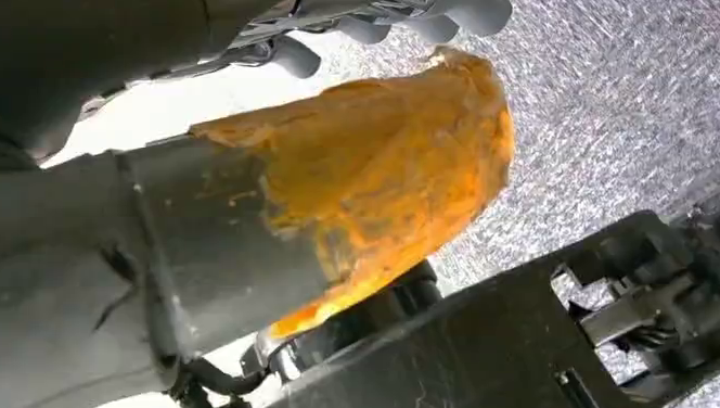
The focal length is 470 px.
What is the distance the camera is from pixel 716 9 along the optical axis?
49.6 centimetres

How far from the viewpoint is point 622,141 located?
602 mm

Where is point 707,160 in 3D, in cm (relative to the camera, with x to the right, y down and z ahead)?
(40.6, -5.1, 52.4)

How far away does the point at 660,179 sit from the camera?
0.569 metres

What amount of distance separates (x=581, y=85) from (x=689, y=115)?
146mm

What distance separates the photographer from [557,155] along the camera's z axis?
2.247 feet

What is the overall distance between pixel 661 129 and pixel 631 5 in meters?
0.164

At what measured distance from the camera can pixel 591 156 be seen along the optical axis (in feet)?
2.104

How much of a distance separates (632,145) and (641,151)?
14 millimetres

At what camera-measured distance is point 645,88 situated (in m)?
0.570

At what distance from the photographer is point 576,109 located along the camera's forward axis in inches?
25.66

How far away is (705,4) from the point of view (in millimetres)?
504

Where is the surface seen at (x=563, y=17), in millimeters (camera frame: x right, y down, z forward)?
(293, -268, 646)

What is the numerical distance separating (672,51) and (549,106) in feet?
0.585

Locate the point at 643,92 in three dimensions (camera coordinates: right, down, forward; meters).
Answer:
(0.362, -0.142, 0.572)

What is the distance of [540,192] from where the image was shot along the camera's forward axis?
2.348ft
